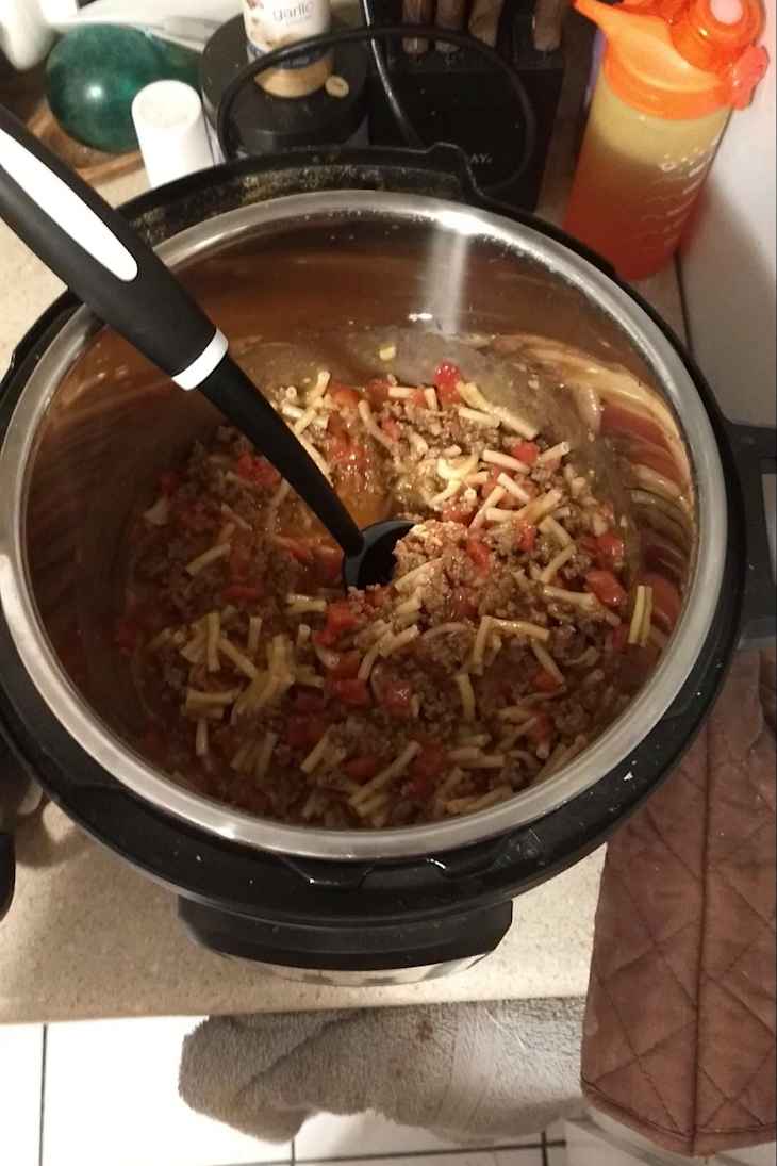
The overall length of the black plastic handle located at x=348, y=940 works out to 12.2 centimeters.
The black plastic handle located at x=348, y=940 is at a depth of 60.6 centimeters.
